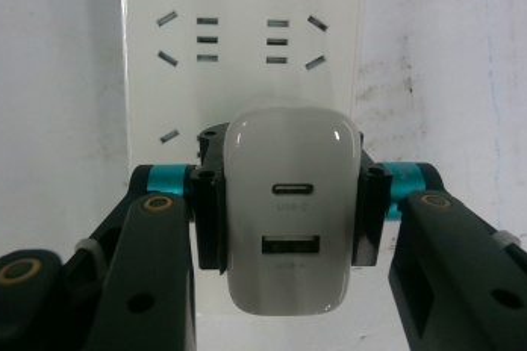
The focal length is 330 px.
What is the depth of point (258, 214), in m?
0.086
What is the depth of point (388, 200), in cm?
8.2
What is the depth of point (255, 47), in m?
0.120
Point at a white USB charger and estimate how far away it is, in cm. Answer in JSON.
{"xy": [294, 162], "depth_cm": 8.3}
